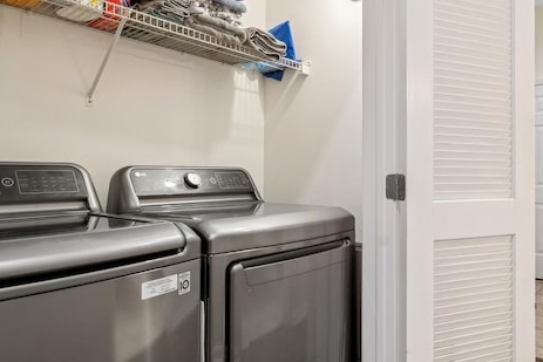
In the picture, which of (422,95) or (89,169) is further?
(89,169)

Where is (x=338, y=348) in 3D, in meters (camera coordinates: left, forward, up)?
(-0.25, 1.38, -0.62)

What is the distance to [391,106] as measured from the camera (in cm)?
125

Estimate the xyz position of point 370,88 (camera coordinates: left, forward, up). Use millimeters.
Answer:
(-349, 1318, 327)

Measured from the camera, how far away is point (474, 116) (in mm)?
1307

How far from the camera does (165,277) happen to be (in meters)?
0.94

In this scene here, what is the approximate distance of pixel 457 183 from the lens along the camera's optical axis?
4.19 ft

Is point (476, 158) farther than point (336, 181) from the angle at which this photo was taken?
No

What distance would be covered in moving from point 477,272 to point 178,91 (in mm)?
1545

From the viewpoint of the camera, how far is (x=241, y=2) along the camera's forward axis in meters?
1.73

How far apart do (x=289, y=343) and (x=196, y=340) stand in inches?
13.1

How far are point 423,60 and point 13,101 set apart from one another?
4.80ft

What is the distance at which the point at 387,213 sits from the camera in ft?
4.15

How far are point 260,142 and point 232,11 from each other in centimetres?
78

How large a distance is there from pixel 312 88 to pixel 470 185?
1.04m

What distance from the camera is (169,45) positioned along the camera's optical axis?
1838mm

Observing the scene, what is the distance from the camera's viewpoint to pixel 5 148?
4.77 ft

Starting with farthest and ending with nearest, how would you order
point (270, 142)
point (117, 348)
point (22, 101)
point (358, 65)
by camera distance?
1. point (270, 142)
2. point (358, 65)
3. point (22, 101)
4. point (117, 348)

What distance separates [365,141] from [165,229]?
740 millimetres

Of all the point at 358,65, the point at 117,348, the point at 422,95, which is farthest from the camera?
the point at 358,65

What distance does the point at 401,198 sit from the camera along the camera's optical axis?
1.22 m

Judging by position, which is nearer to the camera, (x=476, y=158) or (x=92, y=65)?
(x=476, y=158)

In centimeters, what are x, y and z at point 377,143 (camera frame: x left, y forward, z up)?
(-37, 130, 13)
